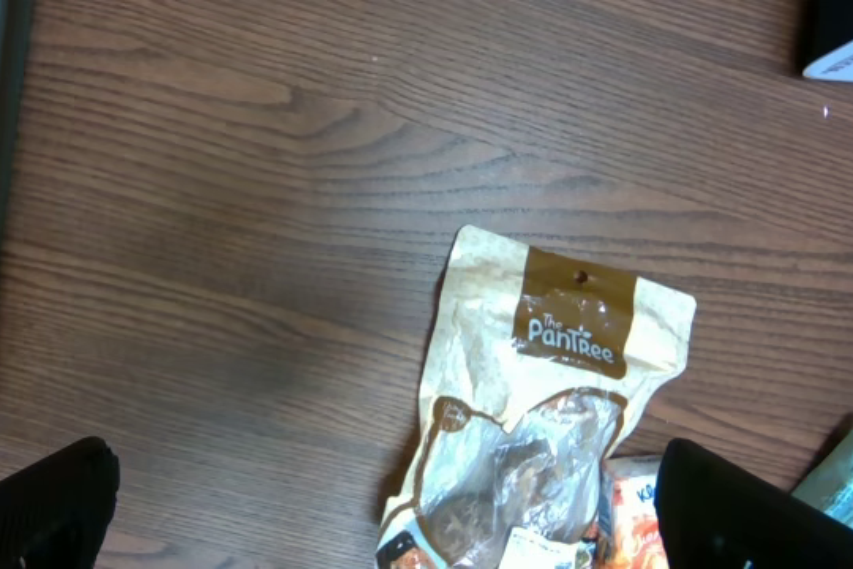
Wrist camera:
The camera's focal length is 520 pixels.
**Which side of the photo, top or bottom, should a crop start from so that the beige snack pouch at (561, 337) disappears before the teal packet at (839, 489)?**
Top

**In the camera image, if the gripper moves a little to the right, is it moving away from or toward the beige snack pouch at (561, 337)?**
Toward

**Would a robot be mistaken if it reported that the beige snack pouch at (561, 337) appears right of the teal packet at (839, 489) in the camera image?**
Yes

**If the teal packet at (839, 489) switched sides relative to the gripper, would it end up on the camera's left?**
Yes

